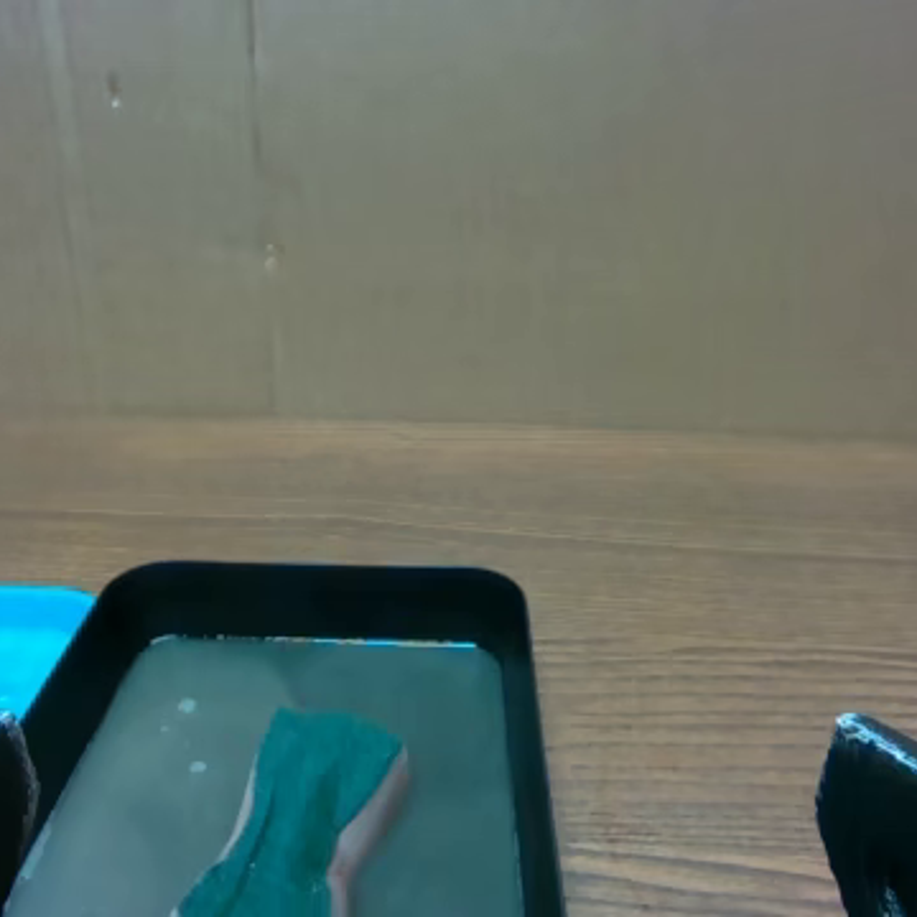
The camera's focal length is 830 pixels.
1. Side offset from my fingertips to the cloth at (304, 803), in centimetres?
3.9 centimetres to the left
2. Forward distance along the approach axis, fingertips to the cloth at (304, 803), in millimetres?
129 millimetres
